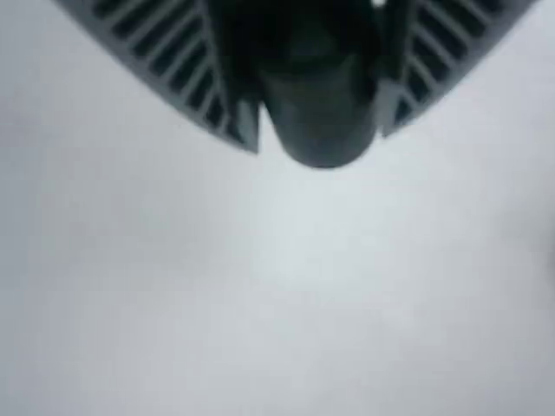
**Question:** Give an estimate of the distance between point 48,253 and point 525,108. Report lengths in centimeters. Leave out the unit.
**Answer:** 27.6

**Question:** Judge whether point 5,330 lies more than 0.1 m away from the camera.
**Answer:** Yes

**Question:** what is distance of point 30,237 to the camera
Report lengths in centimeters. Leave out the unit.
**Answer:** 22.1

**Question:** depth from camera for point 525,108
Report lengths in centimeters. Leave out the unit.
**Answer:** 21.5

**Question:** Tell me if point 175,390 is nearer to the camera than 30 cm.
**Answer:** Yes

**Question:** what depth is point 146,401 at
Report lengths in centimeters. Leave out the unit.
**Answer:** 20.4

